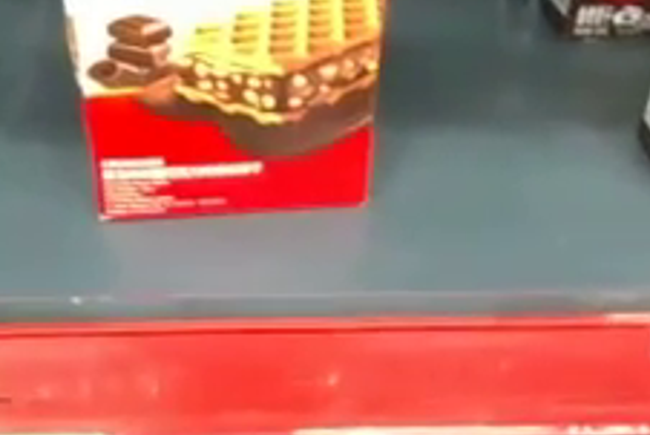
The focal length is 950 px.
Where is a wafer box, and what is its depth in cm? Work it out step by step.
Position in the image: (220, 21)
Edges: (67, 27), (383, 27)
Span in the image = 383 - 67 = 316 px
True span ≈ 10.5 cm
Depth = focal length × true span / span in the image = 950 × 10.5 / 316 = 31.6 cm
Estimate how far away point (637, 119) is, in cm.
40.6
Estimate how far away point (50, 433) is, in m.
0.311
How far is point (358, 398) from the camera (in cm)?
31.9
